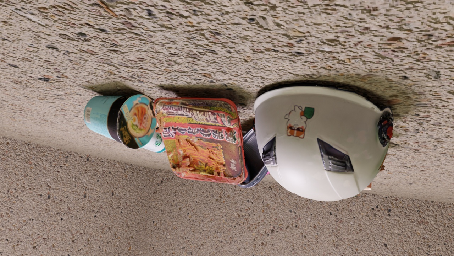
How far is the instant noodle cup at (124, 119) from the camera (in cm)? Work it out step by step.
Opposite edges: (85, 123), (157, 123)
Actual size: about 14.8 cm
Size in pixels = 157 - 85 = 72 px
Focal length: about 330 px
Distance = focal length * actual size / size in pixels = 330 * 14.8 / 72 = 67.8 cm
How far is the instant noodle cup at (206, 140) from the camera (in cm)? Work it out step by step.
Opposite edges: (162, 139), (243, 139)
Actual size: about 15.3 cm
Size in pixels = 243 - 162 = 81 px
Distance = focal length * actual size / size in pixels = 330 * 15.3 / 81 = 62.3 cm
